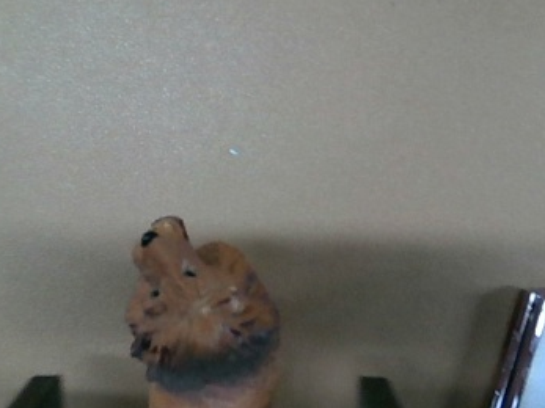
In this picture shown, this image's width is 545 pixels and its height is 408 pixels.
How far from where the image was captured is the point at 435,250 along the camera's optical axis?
195 mm

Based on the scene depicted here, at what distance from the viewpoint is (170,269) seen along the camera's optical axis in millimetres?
125

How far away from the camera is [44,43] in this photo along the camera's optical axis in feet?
0.601

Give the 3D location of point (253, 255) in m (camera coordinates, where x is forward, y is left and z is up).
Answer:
(0.191, 0.006, -0.016)

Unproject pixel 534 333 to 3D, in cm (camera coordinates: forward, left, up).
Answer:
(19.4, -8.1, -4.0)

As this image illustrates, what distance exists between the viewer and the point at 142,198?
188 mm

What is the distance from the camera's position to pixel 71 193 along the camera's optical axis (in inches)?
7.36

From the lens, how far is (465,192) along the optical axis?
0.194 meters

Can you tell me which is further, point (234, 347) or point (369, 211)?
point (369, 211)

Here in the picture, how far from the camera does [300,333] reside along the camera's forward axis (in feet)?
0.636

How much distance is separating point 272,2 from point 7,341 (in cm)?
13.4

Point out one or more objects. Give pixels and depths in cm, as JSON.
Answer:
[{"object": "lion statue", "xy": [204, 372], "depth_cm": 12.6}]

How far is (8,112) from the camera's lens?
0.604 feet

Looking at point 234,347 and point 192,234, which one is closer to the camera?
point 234,347

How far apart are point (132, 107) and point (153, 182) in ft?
0.080

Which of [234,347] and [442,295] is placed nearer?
[234,347]

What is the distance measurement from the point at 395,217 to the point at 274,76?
0.191 ft

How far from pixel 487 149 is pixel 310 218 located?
0.198ft
